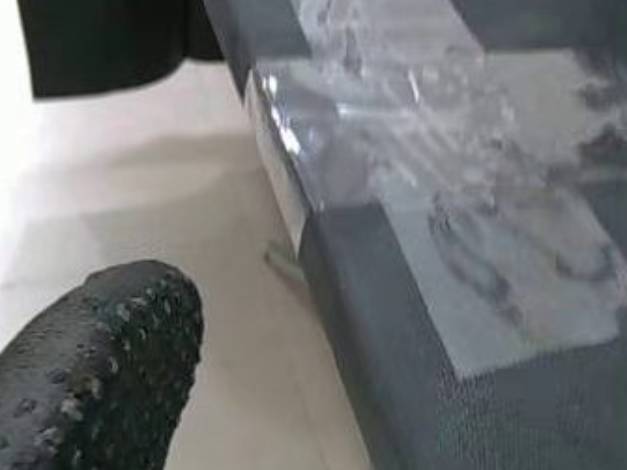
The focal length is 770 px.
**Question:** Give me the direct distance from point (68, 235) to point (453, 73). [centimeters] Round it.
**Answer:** About 85 cm

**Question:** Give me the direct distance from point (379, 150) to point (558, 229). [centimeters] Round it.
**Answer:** About 5 cm

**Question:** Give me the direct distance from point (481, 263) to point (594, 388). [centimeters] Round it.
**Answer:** About 4 cm

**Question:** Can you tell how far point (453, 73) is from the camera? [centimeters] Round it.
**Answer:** About 22 cm

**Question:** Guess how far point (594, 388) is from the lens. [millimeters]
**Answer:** About 149 mm

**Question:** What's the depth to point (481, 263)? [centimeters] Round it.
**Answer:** About 17 cm

